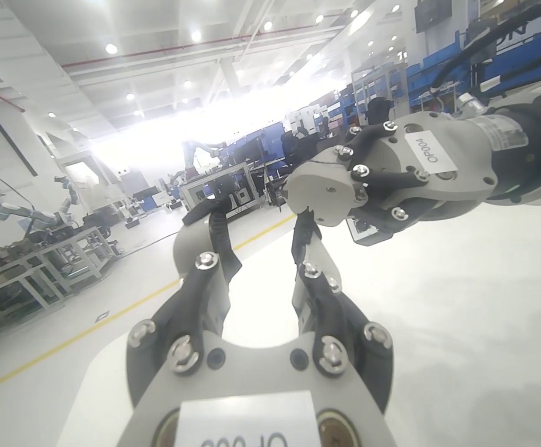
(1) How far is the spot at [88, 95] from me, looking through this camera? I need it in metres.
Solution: That's 4.996 m.
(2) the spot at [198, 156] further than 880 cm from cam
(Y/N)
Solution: N
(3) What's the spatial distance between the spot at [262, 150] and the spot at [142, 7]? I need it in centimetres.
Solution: Estimated: 373.2 cm.
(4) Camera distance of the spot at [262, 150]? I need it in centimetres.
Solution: Roughly 344.0 cm.
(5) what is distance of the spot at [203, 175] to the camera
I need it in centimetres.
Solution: Close to 349.2 cm.
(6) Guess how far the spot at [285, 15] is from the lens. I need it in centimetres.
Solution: It's about 533.6 cm away.
